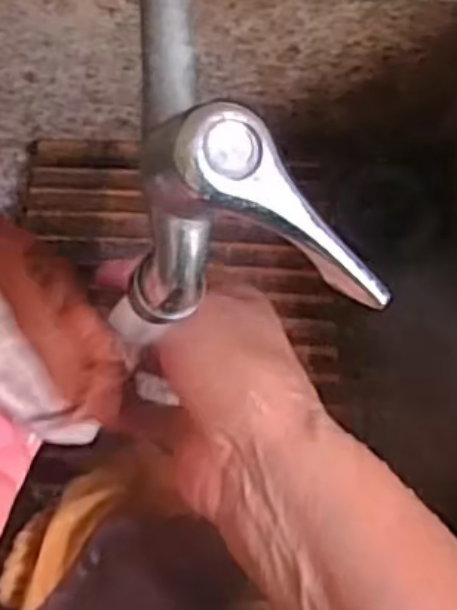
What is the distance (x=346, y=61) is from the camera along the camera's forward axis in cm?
43.3

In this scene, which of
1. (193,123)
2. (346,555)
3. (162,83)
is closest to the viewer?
(193,123)

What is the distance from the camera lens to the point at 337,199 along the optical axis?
54.0 cm

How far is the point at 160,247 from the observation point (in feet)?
0.82

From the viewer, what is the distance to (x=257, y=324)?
320 mm

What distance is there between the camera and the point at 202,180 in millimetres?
208

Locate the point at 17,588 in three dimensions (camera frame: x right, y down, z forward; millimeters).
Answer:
(-89, 118, 378)

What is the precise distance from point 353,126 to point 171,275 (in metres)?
0.31

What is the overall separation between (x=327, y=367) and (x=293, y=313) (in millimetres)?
37

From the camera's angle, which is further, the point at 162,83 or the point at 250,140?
the point at 162,83

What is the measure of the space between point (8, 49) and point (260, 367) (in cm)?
23.1

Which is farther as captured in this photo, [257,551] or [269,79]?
[269,79]

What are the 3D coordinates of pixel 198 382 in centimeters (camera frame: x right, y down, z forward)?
(-1.1, 2.7, 30.8)

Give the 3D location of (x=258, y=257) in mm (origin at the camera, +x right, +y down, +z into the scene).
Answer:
(17, -27, 488)

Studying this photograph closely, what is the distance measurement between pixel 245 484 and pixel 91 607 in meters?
0.11

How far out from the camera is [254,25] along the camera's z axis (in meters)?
0.40

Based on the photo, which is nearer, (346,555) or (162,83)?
(162,83)

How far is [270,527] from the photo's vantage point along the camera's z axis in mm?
292

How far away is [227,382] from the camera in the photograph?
304mm

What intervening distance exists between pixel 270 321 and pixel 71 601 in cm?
14.8

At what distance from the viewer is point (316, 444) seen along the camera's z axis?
0.29m

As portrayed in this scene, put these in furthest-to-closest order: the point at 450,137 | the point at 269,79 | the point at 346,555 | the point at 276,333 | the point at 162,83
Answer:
1. the point at 450,137
2. the point at 269,79
3. the point at 276,333
4. the point at 346,555
5. the point at 162,83

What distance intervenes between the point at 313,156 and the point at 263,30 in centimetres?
14.5
